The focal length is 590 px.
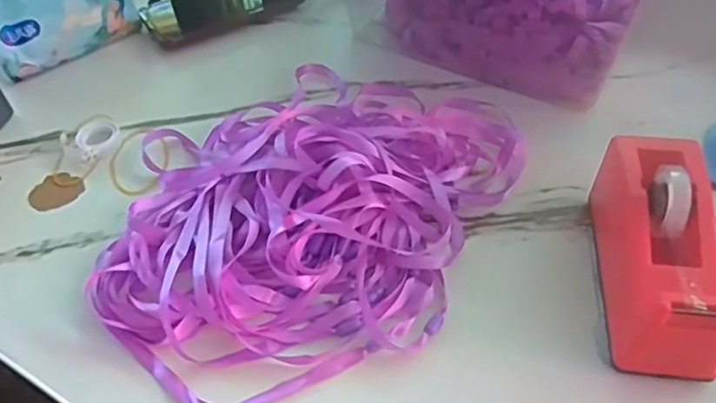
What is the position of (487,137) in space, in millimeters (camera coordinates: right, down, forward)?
(110, -54, 502)

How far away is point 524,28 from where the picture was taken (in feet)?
1.609

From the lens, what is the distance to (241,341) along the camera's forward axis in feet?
1.259

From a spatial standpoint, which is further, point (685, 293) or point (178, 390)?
point (178, 390)

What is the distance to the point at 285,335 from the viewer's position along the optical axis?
1.288ft

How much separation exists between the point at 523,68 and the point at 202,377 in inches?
14.29

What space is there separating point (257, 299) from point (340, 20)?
14.61 inches

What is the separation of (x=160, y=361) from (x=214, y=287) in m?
0.057

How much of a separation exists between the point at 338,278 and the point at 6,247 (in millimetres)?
256

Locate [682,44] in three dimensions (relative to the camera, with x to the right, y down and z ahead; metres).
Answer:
(0.349, -0.169, 0.632)

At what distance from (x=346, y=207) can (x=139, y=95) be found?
0.939 ft

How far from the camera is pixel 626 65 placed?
0.566 metres

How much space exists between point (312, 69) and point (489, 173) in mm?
203

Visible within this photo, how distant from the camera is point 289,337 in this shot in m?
0.391

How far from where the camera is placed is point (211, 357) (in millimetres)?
382

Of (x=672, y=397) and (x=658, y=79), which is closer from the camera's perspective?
(x=672, y=397)

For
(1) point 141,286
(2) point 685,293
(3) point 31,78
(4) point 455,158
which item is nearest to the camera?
(2) point 685,293

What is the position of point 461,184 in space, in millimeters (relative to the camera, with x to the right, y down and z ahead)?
(82, -13, 468)

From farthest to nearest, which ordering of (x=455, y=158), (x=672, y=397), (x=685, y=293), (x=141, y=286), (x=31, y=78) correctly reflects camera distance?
(x=31, y=78) → (x=455, y=158) → (x=141, y=286) → (x=672, y=397) → (x=685, y=293)

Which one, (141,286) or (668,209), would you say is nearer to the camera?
(668,209)

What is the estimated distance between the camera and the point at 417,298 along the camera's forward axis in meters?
0.400

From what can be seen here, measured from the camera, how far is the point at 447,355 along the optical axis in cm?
37.5

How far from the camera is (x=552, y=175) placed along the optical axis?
47.0 centimetres
